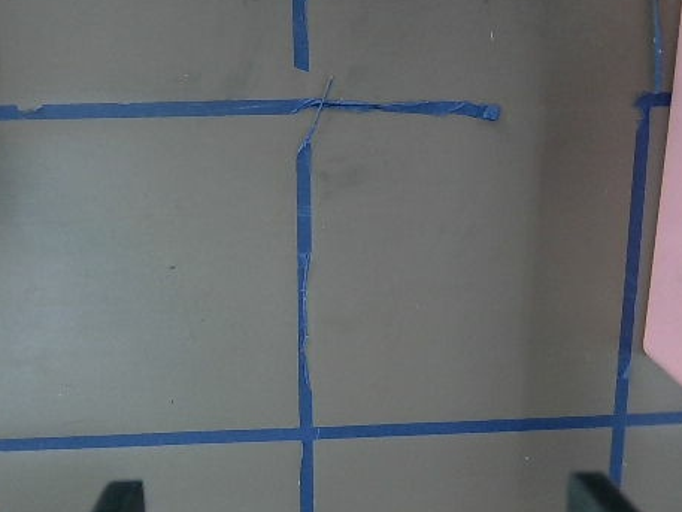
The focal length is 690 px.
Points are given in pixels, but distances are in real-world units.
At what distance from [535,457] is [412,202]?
217 mm

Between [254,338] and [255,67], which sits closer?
[255,67]

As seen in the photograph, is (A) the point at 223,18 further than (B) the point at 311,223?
No

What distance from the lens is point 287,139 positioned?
0.466m

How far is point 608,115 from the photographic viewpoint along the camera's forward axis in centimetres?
48.6

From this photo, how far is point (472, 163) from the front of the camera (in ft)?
1.584

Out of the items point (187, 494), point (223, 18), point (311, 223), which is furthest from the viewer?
point (187, 494)

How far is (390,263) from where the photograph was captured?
1.611ft

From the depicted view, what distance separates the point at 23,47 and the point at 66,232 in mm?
124

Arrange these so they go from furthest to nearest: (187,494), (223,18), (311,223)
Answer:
1. (187,494)
2. (311,223)
3. (223,18)

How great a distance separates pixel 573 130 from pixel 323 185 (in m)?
0.177

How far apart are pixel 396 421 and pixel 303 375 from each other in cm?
7.8

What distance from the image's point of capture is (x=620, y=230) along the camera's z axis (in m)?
0.504

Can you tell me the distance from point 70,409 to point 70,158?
18.0 centimetres

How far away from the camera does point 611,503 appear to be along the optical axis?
13.3 centimetres

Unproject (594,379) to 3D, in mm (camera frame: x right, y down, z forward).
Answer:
(187, 91, 525)

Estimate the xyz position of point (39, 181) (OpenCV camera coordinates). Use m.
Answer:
(-0.203, -0.050, 0.455)

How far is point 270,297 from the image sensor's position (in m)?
0.487

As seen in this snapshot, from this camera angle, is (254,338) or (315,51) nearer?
(315,51)

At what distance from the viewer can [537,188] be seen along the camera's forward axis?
1.612 ft

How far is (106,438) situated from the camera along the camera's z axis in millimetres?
497

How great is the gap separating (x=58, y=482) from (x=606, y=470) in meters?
0.410

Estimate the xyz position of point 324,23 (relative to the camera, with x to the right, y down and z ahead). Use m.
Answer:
(-0.011, -0.153, 0.453)
